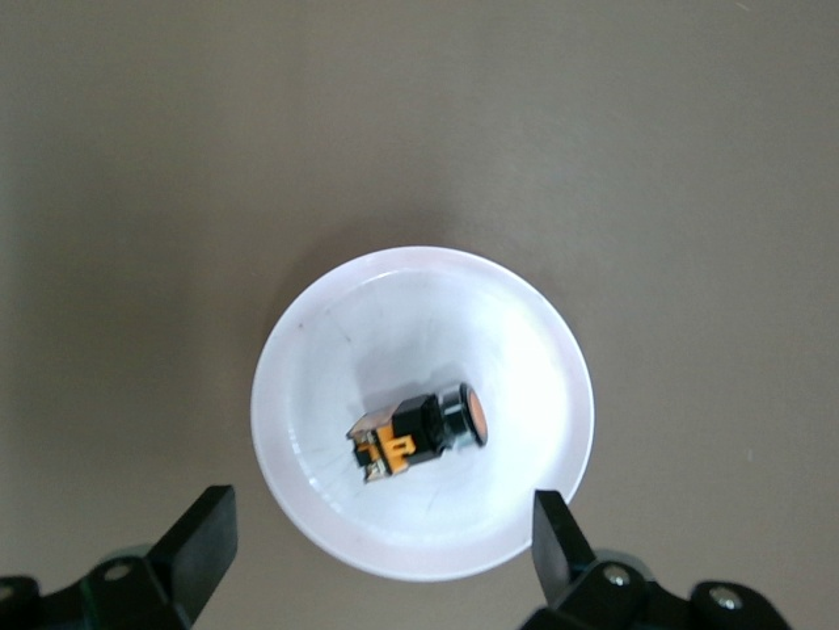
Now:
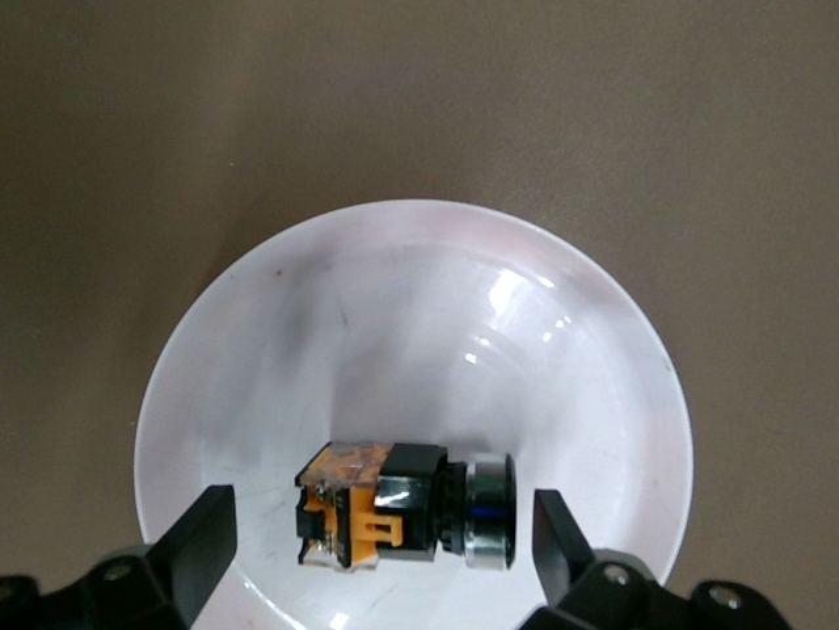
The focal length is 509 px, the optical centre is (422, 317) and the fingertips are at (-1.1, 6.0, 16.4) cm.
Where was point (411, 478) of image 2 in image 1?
[409, 414]
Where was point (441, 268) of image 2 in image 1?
[393, 289]
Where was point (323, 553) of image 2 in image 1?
[376, 472]
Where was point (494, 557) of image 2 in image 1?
[469, 442]
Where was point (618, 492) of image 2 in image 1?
[544, 386]
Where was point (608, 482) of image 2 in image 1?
[536, 380]
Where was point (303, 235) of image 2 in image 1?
[306, 299]
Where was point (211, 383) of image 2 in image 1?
[286, 402]
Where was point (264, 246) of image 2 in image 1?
[286, 313]
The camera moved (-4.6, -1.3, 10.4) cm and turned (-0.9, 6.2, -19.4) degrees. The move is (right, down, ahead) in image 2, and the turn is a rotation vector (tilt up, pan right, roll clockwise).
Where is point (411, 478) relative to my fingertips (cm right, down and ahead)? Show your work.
In image 1: (409, 414)
Lens distortion: small
With the camera's turn undone = (409, 414) rotated by (0.9, -6.2, 19.4) degrees = (324, 388)
Disparity in y = 388 − 478 = -90 px
Pixels from centre = 388 − 317 = 71 px
Depth = (focal length × move down − pixels from centre × move ahead) ÷ disparity = (509 × (-1.3) − 71 × 10.4) ÷ (-90) = (-661.7 − 738.4) ÷ (-90) = -1400.1 ÷ (-90) = 15.6 cm
Right of the camera = (x − centre x) × depth ÷ focal length = (411 − 422) × 15.6 ÷ 509 = -0.3 cm
Down from the camera = (y − centre y) × depth ÷ focal length = (478 − 317) × 15.6 ÷ 509 = 4.9 cm
From the fingertips = (right, down, depth) − fingertips = (-0.3, 4.9, 15.6) − (-1.1, 6.0, 16.4) = (0.8, -1.1, -0.8) cm
Is that point where the fingertips would close? maybe
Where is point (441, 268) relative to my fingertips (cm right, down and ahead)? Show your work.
In image 1: (393, 289)
Lens distortion: small
With the camera's turn undone = (393, 289) rotated by (0.9, -6.2, 19.4) degrees = (351, 263)
Disparity in x = 351 − 441 = -90 px
Pixels from centre = 351 − 422 = -71 px
Depth = (focal length × move right − pixels from centre × move ahead) ÷ disparity = (509 × (-4.6) − (-71) × 10.4) ÷ (-90) = (-2341.4 − (-738.4)) ÷ (-90) = -1603 ÷ (-90) = 17.8 cm
Right of the camera = (x − centre x) × depth ÷ focal length = (441 − 422) × 17.8 ÷ 509 = 0.7 cm
Down from the camera = (y − centre y) × depth ÷ focal length = (268 − 317) × 17.8 ÷ 509 = -1.7 cm
From the fingertips = (right, down, depth) − fingertips = (0.7, -1.7, 17.8) − (-1.1, 6.0, 16.4) = (1.8, -7.7, 1.4) cm
Is that point where the fingertips would close? no
